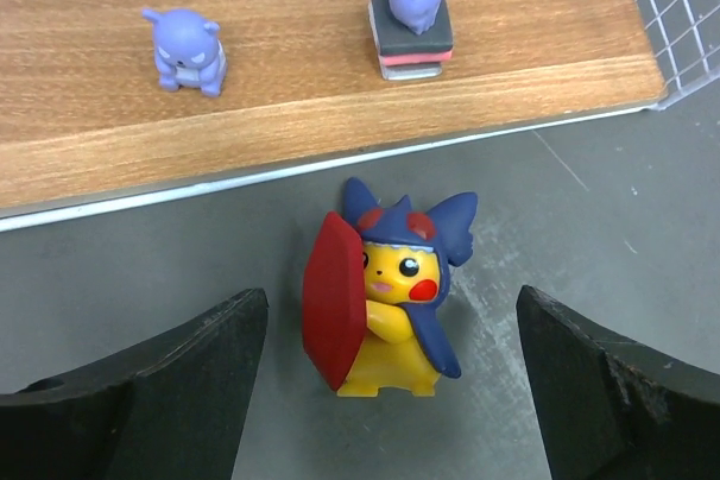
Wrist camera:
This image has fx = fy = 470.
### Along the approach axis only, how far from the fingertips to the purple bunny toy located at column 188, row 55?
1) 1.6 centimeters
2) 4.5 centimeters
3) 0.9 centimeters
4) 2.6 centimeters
2

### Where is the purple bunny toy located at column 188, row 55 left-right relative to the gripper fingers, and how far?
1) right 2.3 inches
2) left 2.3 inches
2

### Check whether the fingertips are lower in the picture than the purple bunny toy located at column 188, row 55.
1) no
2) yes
2

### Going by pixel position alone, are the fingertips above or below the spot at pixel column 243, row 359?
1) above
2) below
1

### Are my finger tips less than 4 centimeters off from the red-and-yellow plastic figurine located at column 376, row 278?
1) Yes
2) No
1

